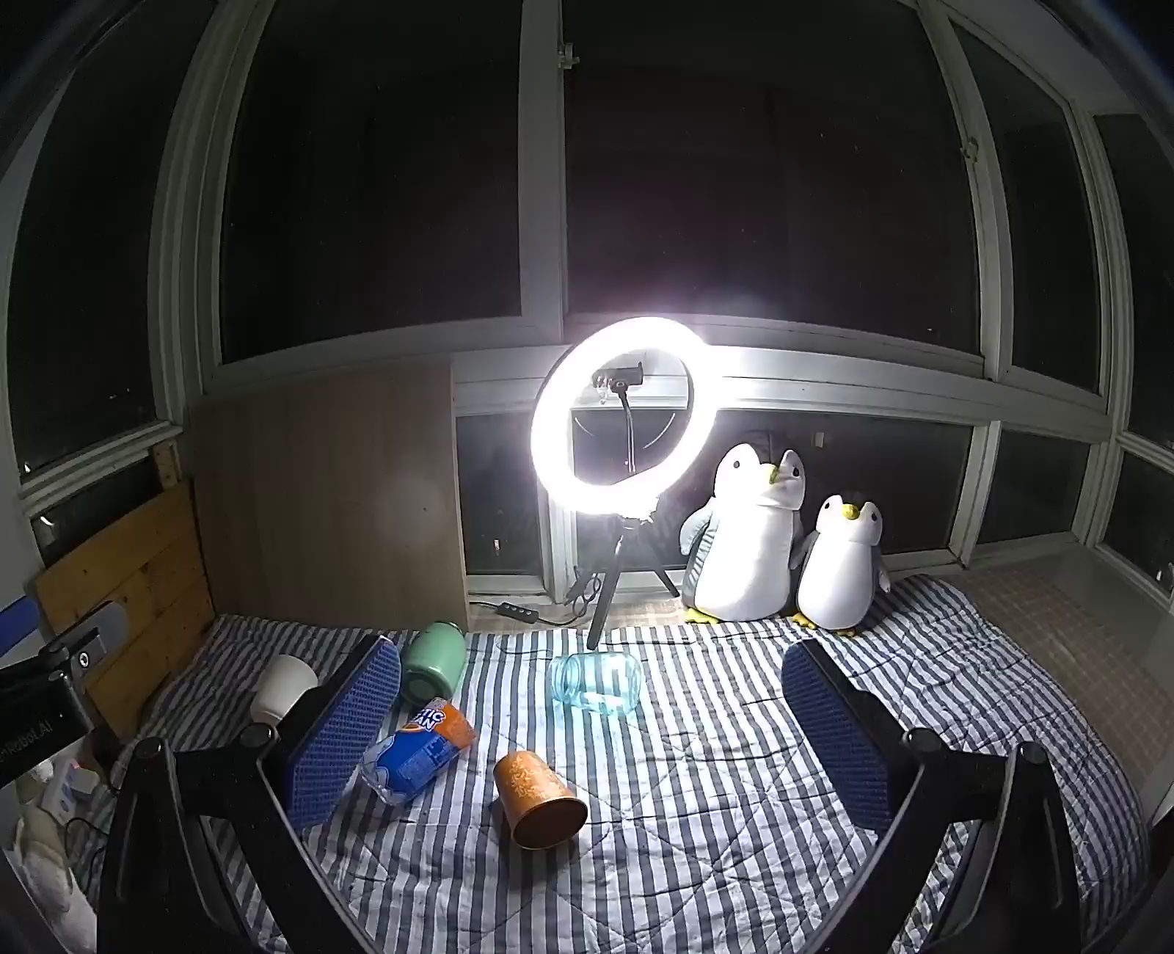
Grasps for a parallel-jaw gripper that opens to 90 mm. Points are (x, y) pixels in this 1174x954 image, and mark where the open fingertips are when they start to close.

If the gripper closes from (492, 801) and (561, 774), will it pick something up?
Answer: Yes

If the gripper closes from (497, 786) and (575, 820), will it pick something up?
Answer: No

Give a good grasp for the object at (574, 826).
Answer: [[492, 806], [569, 779]]

